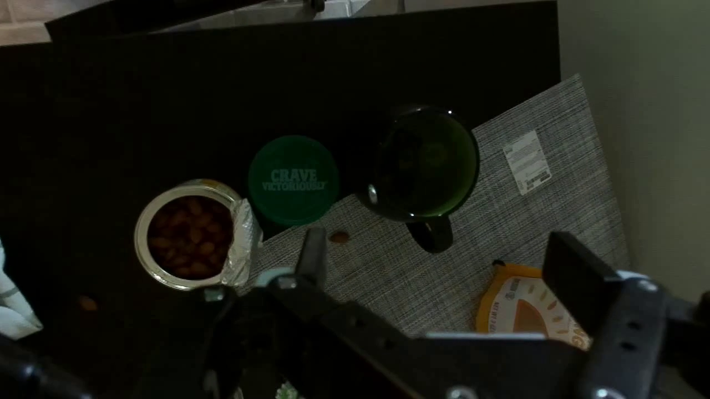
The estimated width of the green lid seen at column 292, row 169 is 8 centimetres.
